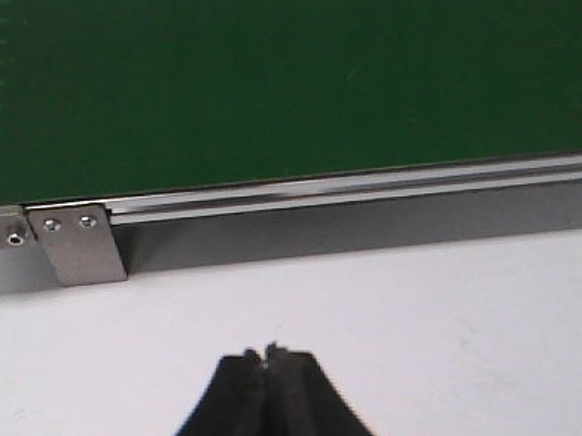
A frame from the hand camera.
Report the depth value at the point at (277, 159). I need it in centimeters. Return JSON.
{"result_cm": 33.5}
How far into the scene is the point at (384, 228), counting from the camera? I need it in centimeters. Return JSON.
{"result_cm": 40.0}
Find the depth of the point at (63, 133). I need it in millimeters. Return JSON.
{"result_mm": 340}
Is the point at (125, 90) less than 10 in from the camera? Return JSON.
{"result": false}
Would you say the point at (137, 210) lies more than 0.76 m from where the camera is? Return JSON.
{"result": false}
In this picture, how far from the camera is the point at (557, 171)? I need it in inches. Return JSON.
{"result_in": 13.7}
